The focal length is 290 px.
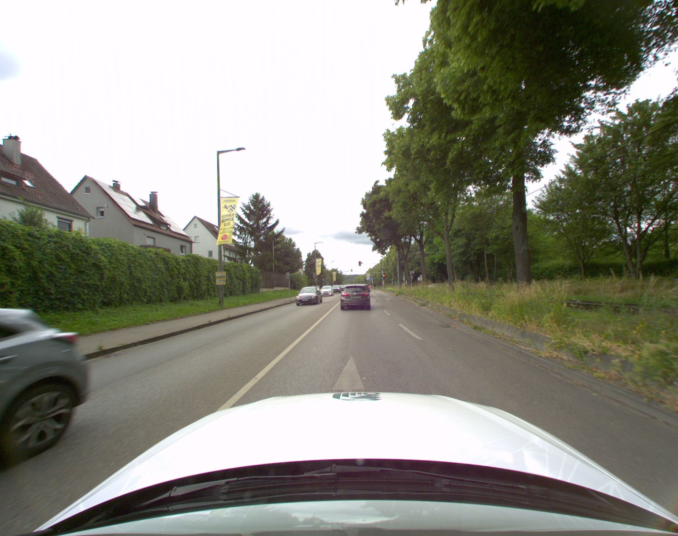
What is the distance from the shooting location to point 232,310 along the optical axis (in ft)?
64.8

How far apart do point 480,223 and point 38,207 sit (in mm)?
41960

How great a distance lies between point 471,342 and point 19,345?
25.0ft

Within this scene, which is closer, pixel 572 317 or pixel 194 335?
pixel 572 317

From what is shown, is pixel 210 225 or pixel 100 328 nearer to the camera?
pixel 100 328

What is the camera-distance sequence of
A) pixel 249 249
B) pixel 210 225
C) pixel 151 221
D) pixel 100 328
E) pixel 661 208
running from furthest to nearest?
pixel 210 225 > pixel 249 249 > pixel 151 221 > pixel 661 208 > pixel 100 328

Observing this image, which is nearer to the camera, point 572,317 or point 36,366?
point 36,366

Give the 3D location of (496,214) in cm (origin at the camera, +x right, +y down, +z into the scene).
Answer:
(2048, -686, 3747)

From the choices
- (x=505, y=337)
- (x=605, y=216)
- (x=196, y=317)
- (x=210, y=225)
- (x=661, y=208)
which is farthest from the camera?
(x=210, y=225)

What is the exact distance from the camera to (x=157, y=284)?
55.0 feet

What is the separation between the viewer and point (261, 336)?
908cm

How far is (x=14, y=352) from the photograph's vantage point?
2822 mm

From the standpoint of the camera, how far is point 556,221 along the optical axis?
26.3m

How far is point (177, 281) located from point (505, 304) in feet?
58.6

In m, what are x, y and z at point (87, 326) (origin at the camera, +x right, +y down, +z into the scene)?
(-3.09, 0.72, 3.70)

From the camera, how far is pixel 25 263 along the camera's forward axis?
1031 cm

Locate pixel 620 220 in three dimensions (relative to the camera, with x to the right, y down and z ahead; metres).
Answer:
(18.90, -3.10, 18.88)

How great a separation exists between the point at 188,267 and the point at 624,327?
70.0 feet

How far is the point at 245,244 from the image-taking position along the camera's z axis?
145ft

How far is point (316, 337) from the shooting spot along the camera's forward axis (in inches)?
327

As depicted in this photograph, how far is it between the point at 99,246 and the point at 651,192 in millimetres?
32250

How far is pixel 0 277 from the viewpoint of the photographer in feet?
31.6

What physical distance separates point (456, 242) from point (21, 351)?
1784 inches
